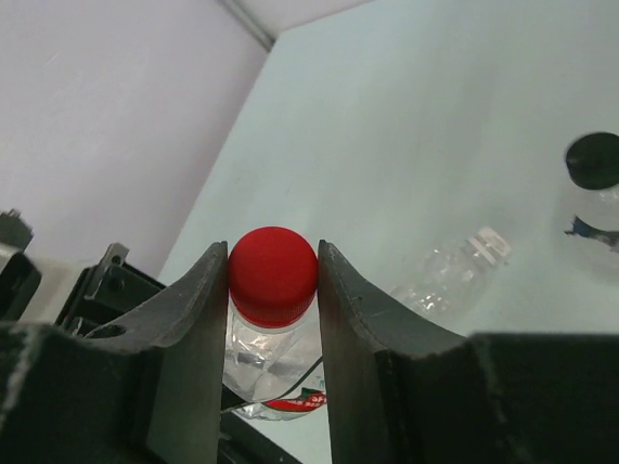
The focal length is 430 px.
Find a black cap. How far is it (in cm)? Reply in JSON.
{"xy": [593, 154], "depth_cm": 23.4}
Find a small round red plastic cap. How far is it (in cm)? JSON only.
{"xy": [273, 262], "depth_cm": 13.9}
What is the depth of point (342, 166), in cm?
60.6
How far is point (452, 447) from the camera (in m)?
0.043
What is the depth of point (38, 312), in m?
0.210
